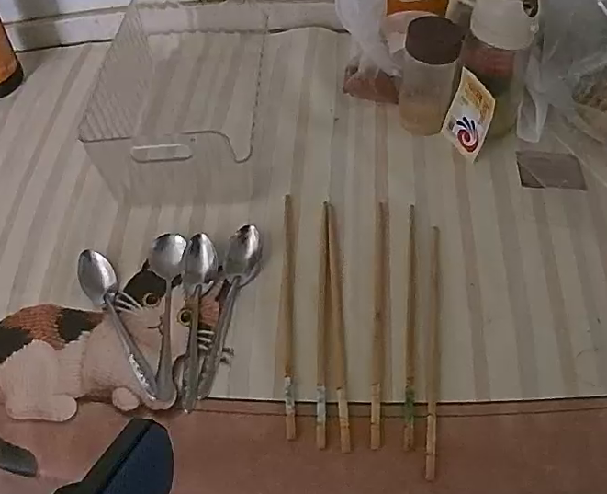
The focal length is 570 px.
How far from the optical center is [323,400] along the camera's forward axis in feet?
1.440

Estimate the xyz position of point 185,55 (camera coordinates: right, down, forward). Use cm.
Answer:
(-15.6, -23.8, 67.7)

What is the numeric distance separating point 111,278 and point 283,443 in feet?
0.727

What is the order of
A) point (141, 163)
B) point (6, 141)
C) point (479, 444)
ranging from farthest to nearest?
point (6, 141) → point (141, 163) → point (479, 444)

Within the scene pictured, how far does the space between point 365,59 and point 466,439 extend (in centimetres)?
41.1

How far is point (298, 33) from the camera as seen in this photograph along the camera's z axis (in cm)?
68.1

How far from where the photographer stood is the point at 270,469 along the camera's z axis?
0.415 m

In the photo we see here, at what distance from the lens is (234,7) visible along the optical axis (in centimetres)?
67.1

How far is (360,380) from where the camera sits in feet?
1.471

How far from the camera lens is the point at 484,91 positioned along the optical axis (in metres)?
0.504

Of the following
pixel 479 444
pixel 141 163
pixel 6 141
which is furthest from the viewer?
pixel 6 141

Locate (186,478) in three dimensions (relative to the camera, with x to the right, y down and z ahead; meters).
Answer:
(-0.098, 0.179, 0.413)

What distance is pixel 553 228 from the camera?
51.4 cm

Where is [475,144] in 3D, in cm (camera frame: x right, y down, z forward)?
(17.2, -10.5, 54.8)

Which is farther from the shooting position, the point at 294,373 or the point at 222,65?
the point at 222,65

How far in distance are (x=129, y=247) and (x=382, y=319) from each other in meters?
0.252

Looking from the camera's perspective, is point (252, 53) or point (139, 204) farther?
point (252, 53)

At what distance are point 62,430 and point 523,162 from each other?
518mm

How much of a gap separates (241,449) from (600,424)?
296 mm

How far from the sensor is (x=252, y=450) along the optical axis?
1.388 feet

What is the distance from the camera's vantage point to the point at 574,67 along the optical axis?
53.9 centimetres

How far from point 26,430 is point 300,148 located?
38.4cm
